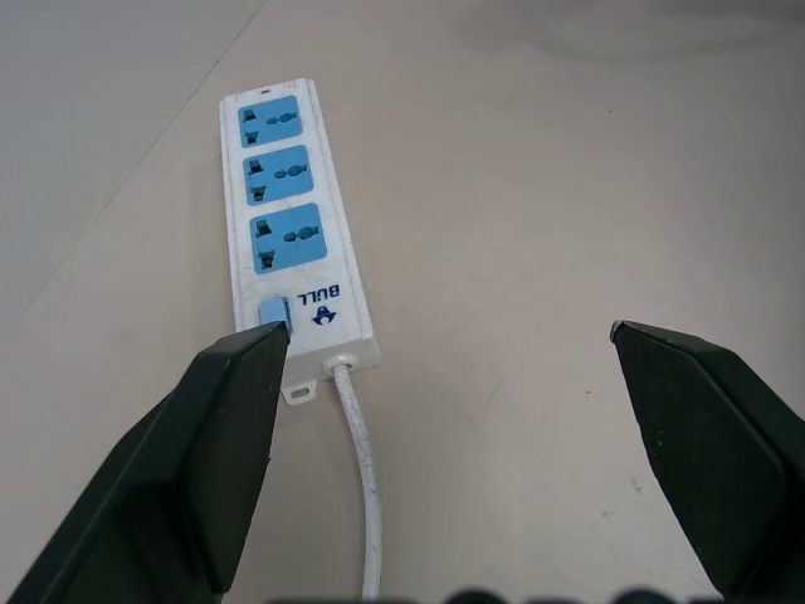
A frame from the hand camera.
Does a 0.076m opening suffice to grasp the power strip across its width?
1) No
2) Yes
2
